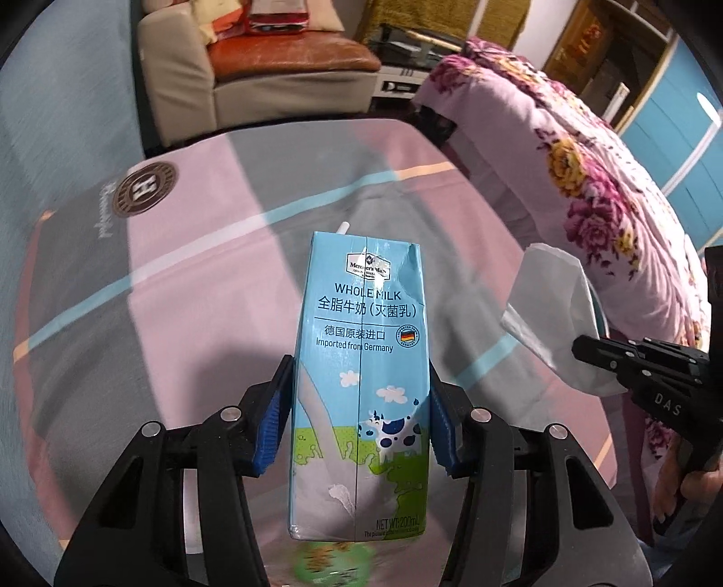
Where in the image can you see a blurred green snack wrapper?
[334, 560]

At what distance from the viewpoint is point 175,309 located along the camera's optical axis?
18.1 centimetres

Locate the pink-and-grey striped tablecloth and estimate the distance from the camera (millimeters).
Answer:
(203,280), 196 millimeters

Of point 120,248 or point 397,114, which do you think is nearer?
point 120,248

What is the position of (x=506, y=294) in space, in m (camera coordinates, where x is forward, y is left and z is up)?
(0.247, -0.152, 0.000)

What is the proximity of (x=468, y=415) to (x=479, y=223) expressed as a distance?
10.39 inches

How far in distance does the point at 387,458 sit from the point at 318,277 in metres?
0.070

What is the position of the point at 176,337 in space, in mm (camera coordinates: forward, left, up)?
(172, 130, -32)

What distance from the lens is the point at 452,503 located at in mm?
154

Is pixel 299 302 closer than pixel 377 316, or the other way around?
pixel 377 316

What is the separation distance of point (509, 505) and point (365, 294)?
8.5cm

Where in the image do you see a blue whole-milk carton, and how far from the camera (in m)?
(361, 375), 0.093 m

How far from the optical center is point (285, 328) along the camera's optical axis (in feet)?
0.635

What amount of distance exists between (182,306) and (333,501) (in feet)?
0.578

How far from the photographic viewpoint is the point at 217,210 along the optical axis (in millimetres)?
226

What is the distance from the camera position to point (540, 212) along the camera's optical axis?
482mm

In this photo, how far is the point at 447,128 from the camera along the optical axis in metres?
0.620

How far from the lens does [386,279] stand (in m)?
0.109

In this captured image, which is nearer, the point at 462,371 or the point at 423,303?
the point at 423,303

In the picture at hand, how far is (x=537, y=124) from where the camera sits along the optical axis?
417 millimetres
